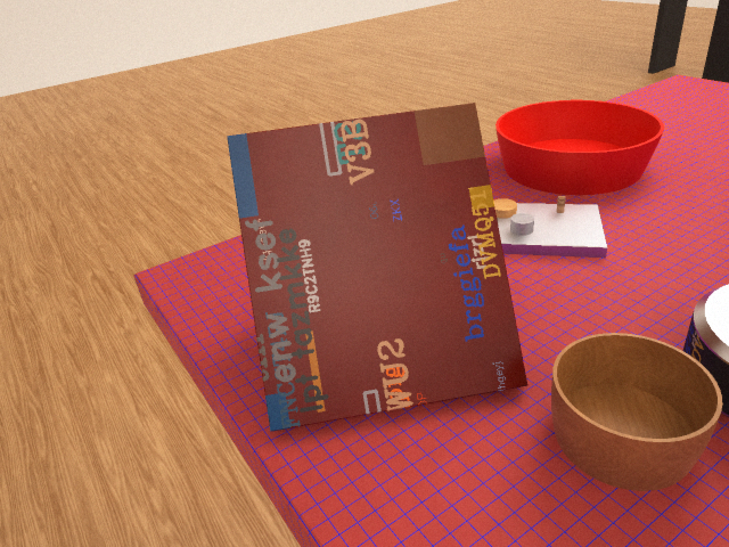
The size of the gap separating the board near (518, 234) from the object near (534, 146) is 1.2 inches.
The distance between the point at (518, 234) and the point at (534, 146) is 7.0 inches.
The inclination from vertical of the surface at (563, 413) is 2°.
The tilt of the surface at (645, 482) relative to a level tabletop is 79°.
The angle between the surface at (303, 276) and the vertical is 37°.
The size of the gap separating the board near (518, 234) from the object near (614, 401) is 4.9 inches.
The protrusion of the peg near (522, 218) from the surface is 0.4 inches.
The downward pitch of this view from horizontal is 32°.
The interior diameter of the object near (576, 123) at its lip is 5.1 inches.
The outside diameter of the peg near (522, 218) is 0.6 inches.
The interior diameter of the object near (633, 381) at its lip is 2.4 inches.
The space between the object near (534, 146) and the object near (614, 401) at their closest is 8.3 inches.
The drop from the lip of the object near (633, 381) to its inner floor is 1.1 inches.
